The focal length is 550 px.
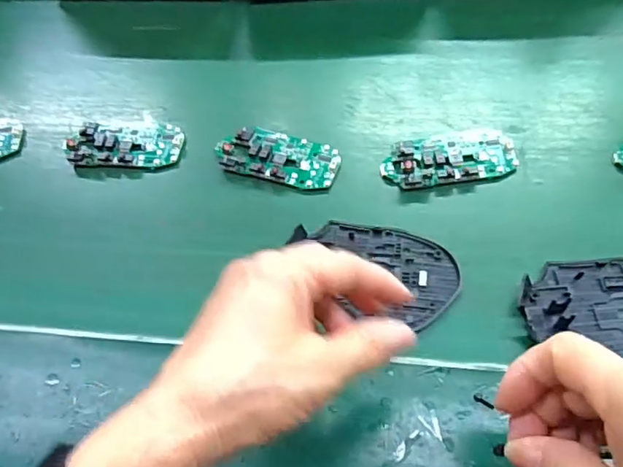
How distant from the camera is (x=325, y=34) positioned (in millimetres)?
505

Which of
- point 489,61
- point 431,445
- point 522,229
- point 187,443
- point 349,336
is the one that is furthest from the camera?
point 489,61

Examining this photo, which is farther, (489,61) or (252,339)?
(489,61)

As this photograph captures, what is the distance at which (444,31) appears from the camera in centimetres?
50.2

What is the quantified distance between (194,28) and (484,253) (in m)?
0.344

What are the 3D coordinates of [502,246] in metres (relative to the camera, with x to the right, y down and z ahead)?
(0.128, 0.009, 0.369)

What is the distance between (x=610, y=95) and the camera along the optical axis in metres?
0.438

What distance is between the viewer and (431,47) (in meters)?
0.489

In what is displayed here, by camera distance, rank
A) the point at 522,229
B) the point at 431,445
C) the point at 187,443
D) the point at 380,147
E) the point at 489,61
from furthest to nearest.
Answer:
the point at 489,61 → the point at 380,147 → the point at 522,229 → the point at 431,445 → the point at 187,443

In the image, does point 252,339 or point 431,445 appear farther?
point 431,445

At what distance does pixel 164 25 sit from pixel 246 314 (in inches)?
16.08

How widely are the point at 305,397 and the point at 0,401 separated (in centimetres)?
22.6

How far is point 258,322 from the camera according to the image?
0.214 metres

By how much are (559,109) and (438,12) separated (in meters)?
0.156

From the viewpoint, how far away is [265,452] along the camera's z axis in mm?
302

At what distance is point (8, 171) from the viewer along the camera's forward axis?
0.445 metres

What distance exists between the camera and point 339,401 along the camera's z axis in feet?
1.029

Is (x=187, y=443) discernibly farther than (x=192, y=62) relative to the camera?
No

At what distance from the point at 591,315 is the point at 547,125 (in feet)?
0.529

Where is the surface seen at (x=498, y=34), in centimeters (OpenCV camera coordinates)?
(16.9, -18.0, 49.8)

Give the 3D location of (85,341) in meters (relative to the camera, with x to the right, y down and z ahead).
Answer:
(-0.144, 0.069, 0.352)

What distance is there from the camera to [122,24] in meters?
0.542

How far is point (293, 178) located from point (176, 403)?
0.237 m
